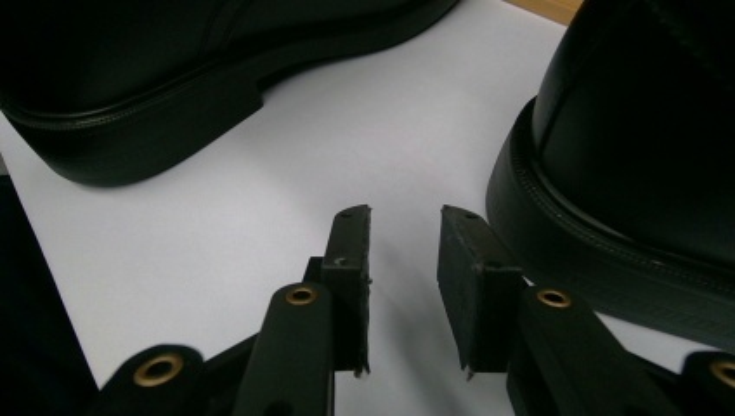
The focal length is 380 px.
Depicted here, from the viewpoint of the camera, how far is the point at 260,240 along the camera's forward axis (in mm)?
155

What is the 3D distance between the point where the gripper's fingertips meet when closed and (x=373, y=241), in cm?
3.9

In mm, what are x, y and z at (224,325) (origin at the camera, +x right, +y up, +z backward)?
(-52, -42, -137)

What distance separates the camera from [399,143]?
0.177 metres

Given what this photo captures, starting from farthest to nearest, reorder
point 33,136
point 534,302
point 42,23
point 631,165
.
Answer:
point 33,136
point 42,23
point 631,165
point 534,302

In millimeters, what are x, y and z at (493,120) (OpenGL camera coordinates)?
(61, 43, -181)

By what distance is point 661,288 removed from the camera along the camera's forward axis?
0.340 ft

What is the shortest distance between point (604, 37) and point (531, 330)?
0.216ft

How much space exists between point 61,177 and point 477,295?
208 mm

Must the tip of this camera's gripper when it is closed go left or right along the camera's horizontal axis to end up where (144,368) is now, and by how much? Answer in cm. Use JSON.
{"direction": "left", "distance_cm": 4.3}

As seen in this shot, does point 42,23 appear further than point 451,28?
No

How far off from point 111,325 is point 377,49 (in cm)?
18.5

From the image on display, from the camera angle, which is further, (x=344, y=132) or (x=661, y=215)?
(x=344, y=132)

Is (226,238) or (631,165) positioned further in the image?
(226,238)

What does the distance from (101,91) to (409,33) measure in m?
0.159

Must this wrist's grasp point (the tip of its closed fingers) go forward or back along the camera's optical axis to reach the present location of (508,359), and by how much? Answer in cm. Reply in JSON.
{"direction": "back", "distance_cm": 3.6}

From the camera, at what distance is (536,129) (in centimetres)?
11.5

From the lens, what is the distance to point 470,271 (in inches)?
2.99

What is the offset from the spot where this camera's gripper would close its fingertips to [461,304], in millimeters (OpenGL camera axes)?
(12, -13, 30)

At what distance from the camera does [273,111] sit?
197 mm

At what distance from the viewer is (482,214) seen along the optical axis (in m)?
0.152

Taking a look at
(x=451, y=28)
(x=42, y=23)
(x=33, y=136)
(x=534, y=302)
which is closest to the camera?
(x=534, y=302)

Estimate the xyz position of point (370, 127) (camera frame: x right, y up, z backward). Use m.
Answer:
(0.002, 0.040, -0.185)

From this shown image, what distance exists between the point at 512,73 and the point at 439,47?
45mm

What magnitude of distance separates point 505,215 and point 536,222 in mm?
17

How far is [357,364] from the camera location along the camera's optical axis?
78mm

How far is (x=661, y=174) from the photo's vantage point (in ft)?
0.287
